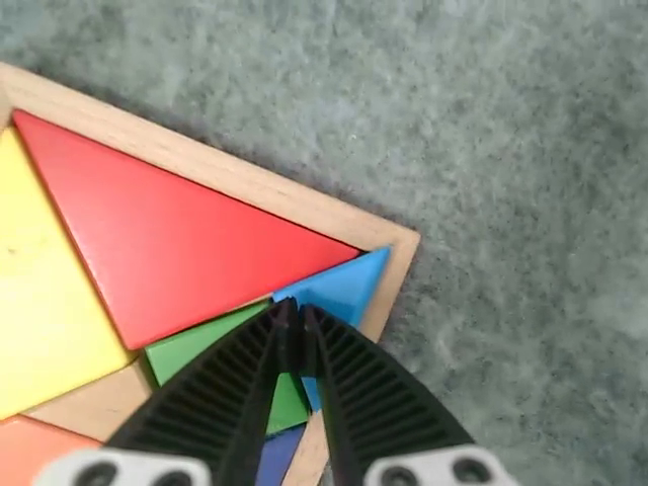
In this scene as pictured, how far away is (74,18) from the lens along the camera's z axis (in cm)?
12.5

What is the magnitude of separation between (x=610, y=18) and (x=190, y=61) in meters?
0.122

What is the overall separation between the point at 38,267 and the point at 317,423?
0.285ft

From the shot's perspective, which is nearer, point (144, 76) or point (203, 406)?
point (203, 406)

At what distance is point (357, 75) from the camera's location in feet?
0.430

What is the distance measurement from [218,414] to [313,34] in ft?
0.332

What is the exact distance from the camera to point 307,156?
13.3 cm

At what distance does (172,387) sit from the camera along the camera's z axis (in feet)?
0.294

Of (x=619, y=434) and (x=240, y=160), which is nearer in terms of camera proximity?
(x=240, y=160)

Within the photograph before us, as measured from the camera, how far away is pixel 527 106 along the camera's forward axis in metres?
0.135

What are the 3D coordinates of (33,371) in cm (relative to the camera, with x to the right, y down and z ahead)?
(-7.8, 3.7, 12.6)

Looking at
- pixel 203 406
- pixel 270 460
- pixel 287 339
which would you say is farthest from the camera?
pixel 270 460

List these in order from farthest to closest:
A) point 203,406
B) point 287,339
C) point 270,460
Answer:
point 270,460, point 287,339, point 203,406

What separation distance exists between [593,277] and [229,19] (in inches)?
5.16

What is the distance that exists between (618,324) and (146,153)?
0.148 meters

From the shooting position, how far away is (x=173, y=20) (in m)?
0.127

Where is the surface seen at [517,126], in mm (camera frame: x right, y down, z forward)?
(58, -33, 136)

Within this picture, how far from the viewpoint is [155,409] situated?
0.084 m

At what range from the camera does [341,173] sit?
0.439 feet

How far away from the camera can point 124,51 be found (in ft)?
0.417

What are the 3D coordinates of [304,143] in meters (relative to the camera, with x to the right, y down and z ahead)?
(-0.004, -0.027, 0.132)

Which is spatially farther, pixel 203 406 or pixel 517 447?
pixel 517 447

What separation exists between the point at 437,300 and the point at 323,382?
0.052 meters
